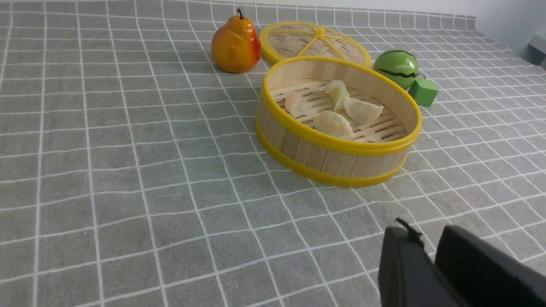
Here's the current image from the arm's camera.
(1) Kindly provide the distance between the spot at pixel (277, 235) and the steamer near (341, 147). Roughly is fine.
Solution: Around 127 millimeters, point to point.
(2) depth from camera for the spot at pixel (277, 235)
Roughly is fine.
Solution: The camera is 406 millimeters from the spot at pixel (277, 235).
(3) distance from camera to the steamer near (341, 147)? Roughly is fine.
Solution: Estimated at 447 millimeters.
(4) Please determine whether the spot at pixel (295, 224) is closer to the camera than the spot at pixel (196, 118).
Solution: yep
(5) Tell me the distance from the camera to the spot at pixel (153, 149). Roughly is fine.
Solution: Around 466 millimeters.
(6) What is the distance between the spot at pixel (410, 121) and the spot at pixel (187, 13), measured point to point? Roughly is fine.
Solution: Estimated: 473 millimeters.
